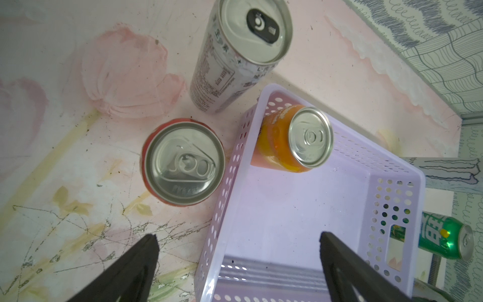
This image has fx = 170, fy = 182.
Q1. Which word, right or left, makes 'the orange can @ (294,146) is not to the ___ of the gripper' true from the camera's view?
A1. left

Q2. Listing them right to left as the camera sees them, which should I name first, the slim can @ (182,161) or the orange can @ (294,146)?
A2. the orange can

